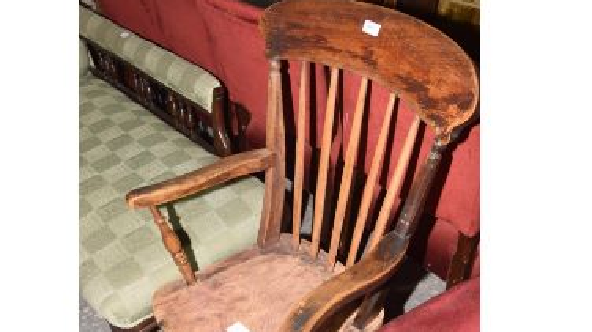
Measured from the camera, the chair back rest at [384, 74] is 1.65 m away.
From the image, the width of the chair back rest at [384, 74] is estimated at 0.45 m.
